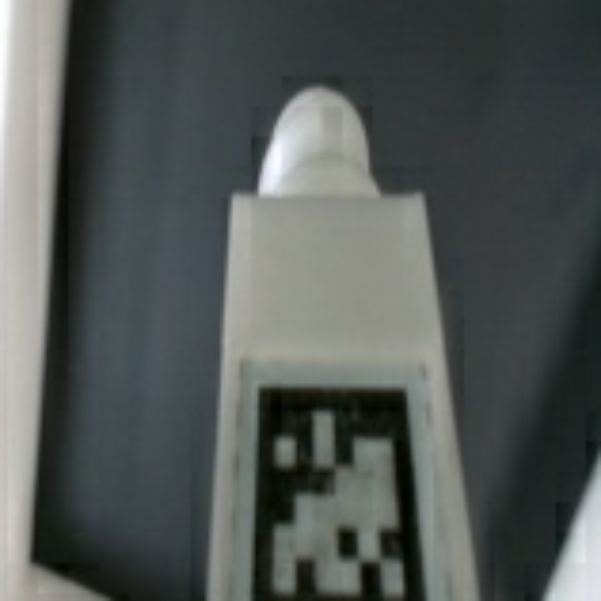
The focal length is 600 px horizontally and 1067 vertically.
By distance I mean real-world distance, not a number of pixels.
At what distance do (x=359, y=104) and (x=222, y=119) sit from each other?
4.0 centimetres

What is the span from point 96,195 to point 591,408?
152mm

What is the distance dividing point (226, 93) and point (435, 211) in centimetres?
6.3

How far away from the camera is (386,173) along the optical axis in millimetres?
174

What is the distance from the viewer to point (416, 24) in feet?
0.547

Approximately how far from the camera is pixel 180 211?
0.597 ft

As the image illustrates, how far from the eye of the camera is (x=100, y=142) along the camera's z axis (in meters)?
0.181

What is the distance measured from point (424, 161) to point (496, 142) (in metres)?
0.020

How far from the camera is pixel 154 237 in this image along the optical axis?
0.604ft

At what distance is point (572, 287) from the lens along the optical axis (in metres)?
0.174

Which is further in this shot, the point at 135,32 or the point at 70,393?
the point at 70,393

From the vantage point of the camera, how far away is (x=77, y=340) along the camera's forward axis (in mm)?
192

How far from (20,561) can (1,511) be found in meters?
0.022

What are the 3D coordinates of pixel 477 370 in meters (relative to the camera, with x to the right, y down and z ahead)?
(0.053, 0.012, 0.181)

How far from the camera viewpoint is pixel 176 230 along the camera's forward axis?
0.600 ft

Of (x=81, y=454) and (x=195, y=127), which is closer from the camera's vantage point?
(x=195, y=127)

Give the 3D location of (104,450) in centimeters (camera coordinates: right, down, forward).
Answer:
(-6.5, 2.8, 19.8)

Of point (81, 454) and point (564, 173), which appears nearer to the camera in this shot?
point (564, 173)

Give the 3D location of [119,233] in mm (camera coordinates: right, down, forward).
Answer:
(-56, -12, 185)

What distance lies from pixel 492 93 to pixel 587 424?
0.063m

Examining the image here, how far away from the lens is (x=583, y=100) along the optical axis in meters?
0.165
